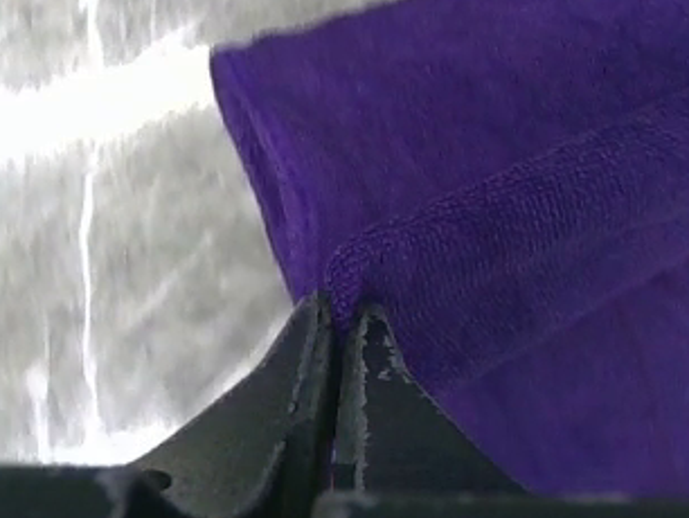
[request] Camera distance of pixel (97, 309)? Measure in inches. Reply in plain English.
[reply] Seen from the camera, pixel (97, 309) lies at a depth of 8.9 inches.
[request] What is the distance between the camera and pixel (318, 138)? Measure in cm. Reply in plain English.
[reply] From where the picture was taken, pixel (318, 138) is about 20.2 centimeters away.
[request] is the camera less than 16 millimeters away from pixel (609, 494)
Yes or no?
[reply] no
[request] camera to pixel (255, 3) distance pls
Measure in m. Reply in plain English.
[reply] Relative to the camera, pixel (255, 3) sits at a depth of 0.218 meters.
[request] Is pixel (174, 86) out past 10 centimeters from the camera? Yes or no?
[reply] yes
